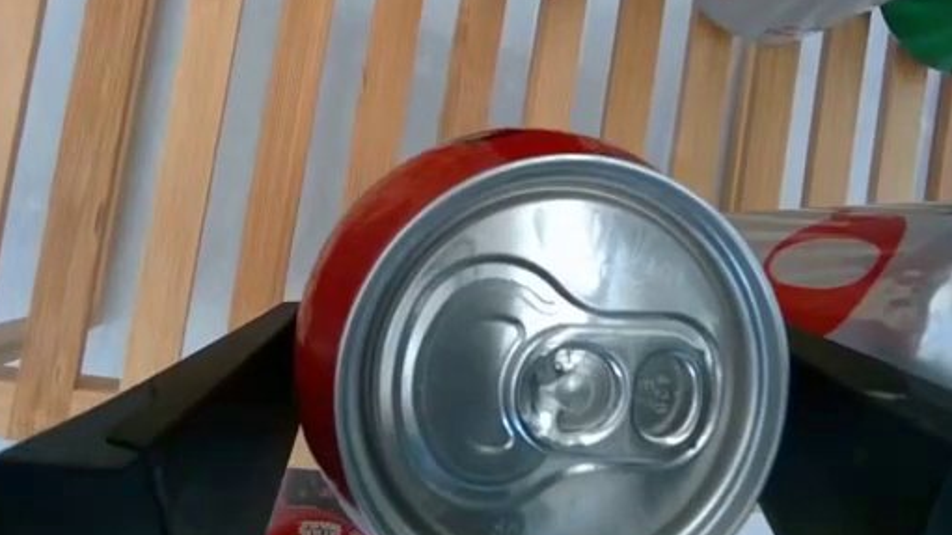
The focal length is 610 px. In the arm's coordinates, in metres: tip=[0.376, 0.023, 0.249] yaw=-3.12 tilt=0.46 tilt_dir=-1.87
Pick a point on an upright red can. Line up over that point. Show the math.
Upright red can: pixel (535, 364)
Going straight down, the gripper lands at: (507, 335)
Error right in the image ≈ -0.005 m (measured parallel to the ground, though from here the point appears right of the landing spot)
Error up in the image ≈ 0.000 m
Image right, in the arm's axes = (cos(yaw), sin(yaw)) = (cos(-3.12), sin(-3.12)) = (-1.000, -0.022)
Image up, in the arm's axes = (-sin(yaw), cos(yaw)) = (0.022, -1.000)
Move = error right × image right + error up × image up = -0.005 × (-1.000, -0.022) + 0.000 × (0.022, -1.000) = (0.005, 0.000) m
Target = tip + move = (0.376, 0.023) + (0.005, 0.000) = (0.381, 0.023) m
Length of the move = √(0.005² + 0.000²) = 0.005 m
Lined up before the move (within 0.02 m)? 0.005 < 0.02, so yes
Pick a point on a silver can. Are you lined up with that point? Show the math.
Silver can: pixel (934, 280)
Going straight down, the gripper lands at: (507, 335)
Error right in the image ≈ 0.065 m
Error up in the image ≈ 0.010 m
Image right, in the arm's axes = (cos(yaw), sin(yaw)) = (cos(-3.12), sin(-3.12)) = (-1.000, -0.022)
Image up, in the arm's axes = (-sin(yaw), cos(yaw)) = (0.022, -1.000)
Move = error right × image right + error up × image up = 0.065 × (-1.000, -0.022) + 0.010 × (0.022, -1.000) = (-0.065, -0.011) m
Target = tip + move = (0.376, 0.023) + (-0.065, -0.011) = (0.311, 0.012) m
Length of the move = √((-0.065)² + (-0.011)²) = 0.066 m
Lined up (within 0.02 m)? 0.066 ≥ 0.02, so no
